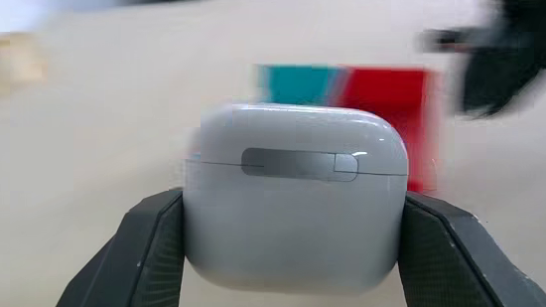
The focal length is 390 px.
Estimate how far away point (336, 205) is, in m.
0.09
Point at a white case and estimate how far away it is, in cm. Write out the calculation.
Pixel: (296, 190)
Edge pixels: (183, 192), (403, 205)
Span in pixels = sqrt((403 - 183)^2 + (205 - 192)^2) = 220 px
Physical span ≈ 5.0 cm
Distance from the camera = focal length * physical span / span in pixels = 390 * 5.0 / 220 = 8.9 cm
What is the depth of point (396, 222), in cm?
8.9
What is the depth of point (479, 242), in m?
0.07
